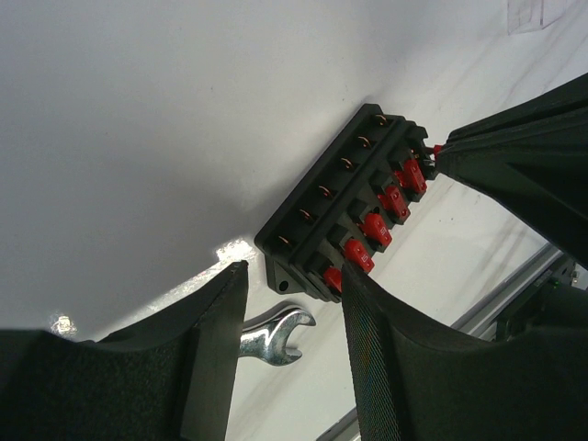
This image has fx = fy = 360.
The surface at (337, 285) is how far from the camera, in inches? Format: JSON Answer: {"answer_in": 5.9}
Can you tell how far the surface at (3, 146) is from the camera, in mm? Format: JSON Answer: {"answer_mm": 104}
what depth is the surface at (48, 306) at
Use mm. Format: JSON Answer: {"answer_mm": 121}
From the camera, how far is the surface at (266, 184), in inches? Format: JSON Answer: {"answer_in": 6.3}
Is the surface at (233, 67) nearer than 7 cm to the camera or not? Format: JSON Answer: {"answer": false}
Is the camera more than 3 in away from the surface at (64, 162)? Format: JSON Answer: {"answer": true}
